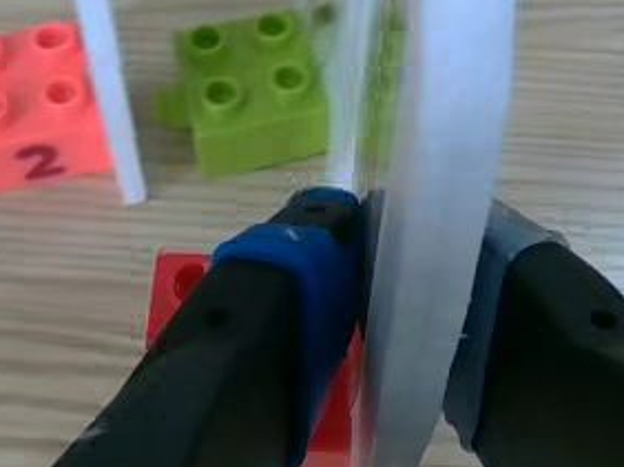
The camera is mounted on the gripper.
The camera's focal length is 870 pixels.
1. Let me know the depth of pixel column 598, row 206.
0.210 meters
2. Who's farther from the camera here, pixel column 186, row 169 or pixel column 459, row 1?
pixel column 186, row 169
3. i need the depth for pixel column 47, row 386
0.183 meters
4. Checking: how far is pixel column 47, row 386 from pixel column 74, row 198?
0.045 meters
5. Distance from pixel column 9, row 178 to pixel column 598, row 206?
0.138 meters
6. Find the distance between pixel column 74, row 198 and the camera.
0.203 meters
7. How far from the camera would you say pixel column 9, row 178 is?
0.197 meters
